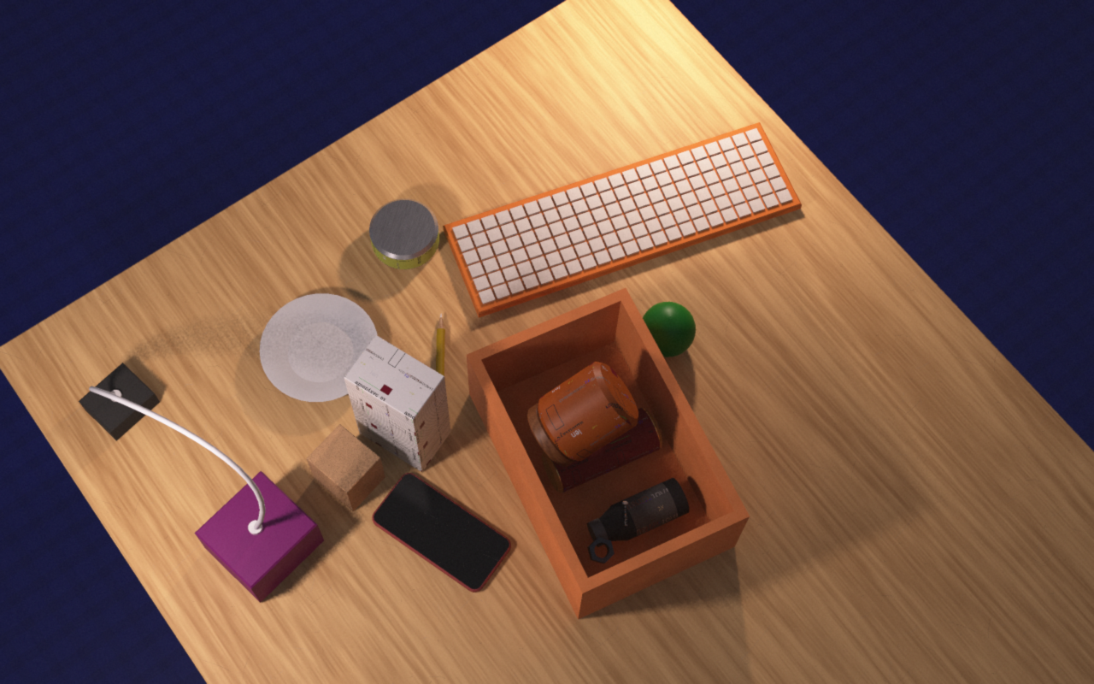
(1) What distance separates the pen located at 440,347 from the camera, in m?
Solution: Approximately 1.79m.
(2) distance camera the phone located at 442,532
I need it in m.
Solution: It's roughly 1.70m from the lens.
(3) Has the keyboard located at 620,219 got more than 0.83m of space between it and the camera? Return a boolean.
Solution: True
